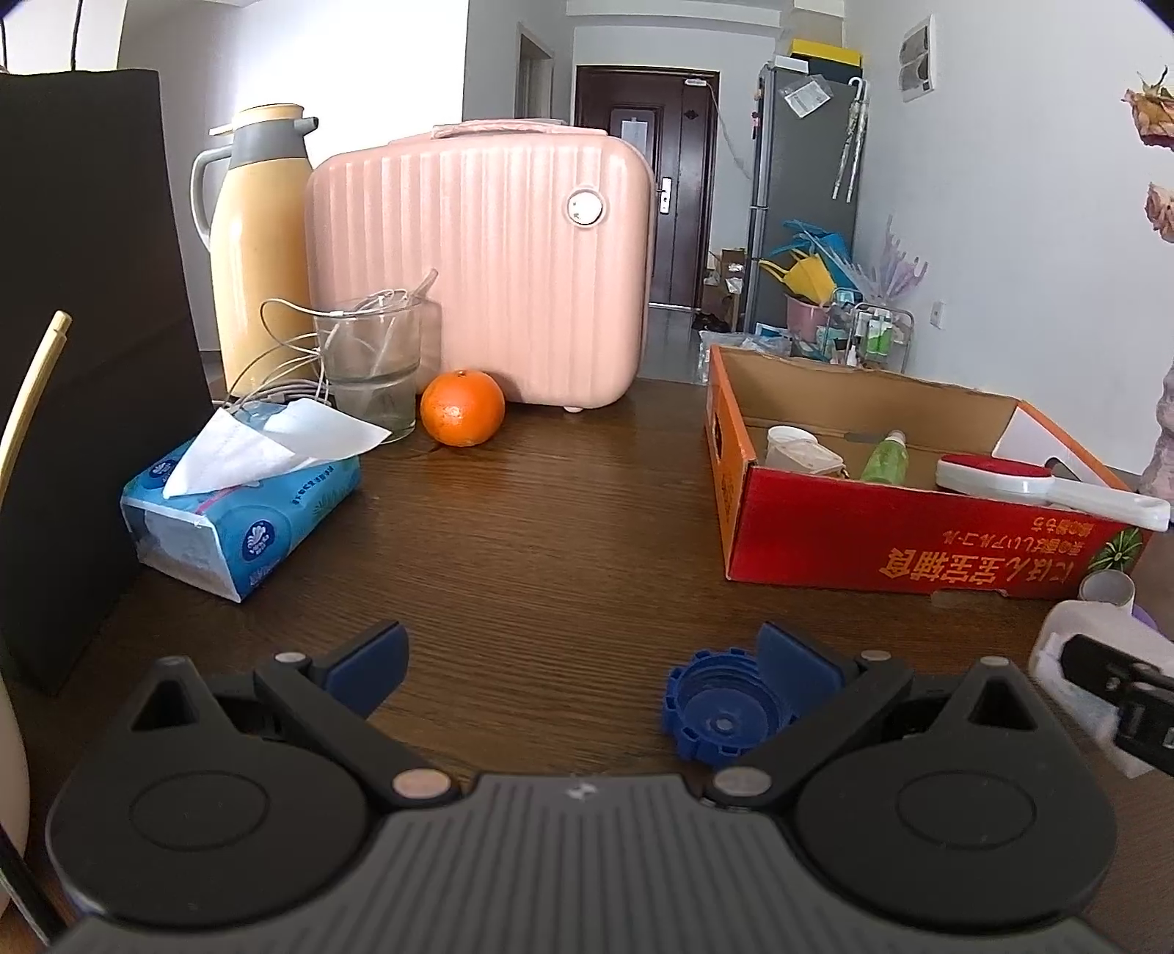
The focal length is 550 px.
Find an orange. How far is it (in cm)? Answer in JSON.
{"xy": [462, 405], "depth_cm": 38.9}
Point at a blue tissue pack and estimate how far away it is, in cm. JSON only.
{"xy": [221, 541], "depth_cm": 22.7}
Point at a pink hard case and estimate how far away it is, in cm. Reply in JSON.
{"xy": [540, 293], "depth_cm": 41.3}
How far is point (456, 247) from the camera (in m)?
0.401
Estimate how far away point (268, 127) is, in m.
0.392
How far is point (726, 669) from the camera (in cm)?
21.5
